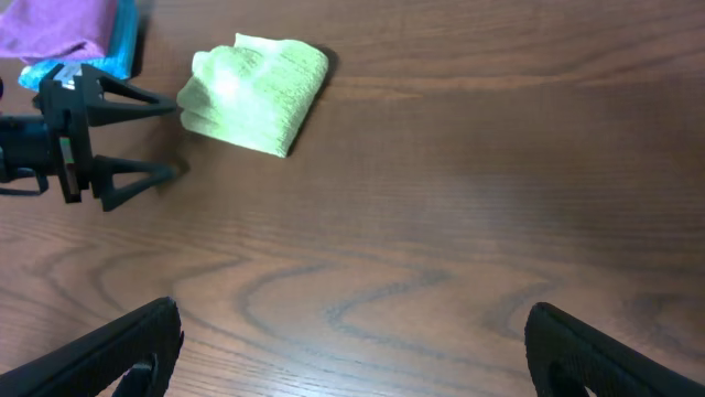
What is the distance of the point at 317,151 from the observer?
1.266 ft

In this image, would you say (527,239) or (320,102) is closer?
(527,239)

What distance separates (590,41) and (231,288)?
42.3 cm

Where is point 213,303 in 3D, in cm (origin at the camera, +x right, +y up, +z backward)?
(-13.9, -10.9, -36.4)

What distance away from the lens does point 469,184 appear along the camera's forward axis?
324mm

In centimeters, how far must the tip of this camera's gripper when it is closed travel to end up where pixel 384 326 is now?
22.7

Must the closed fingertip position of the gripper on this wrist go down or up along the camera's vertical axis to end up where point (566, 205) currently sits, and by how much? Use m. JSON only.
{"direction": "up", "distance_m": 0.028}

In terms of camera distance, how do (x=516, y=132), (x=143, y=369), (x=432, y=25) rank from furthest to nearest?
(x=432, y=25) → (x=516, y=132) → (x=143, y=369)

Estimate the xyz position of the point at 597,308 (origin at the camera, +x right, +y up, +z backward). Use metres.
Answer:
(0.185, -0.083, -0.264)

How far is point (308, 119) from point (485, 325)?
0.27 meters

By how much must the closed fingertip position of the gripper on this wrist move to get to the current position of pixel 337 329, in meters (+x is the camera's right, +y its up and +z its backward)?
(-0.010, -0.083, -0.223)

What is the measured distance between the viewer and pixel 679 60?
304 millimetres

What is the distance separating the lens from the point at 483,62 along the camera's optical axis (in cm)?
36.1

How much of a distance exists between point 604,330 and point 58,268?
23.02 inches

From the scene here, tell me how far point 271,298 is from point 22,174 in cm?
23.9

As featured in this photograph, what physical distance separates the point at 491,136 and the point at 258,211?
247 millimetres

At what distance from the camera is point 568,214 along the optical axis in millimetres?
291

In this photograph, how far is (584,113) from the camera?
314mm

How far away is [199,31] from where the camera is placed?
0.52 meters

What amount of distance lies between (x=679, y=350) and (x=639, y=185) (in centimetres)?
12.0

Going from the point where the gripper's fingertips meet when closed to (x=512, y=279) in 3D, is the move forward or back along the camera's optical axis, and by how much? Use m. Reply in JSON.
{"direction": "forward", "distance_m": 0.193}

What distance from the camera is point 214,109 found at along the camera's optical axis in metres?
0.40

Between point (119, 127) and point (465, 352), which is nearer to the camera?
point (465, 352)

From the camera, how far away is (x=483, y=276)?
11.63 inches

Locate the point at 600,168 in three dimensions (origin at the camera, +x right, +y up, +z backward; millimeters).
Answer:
(210, 24, -295)

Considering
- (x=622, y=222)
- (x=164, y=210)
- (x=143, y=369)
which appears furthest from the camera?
(x=164, y=210)
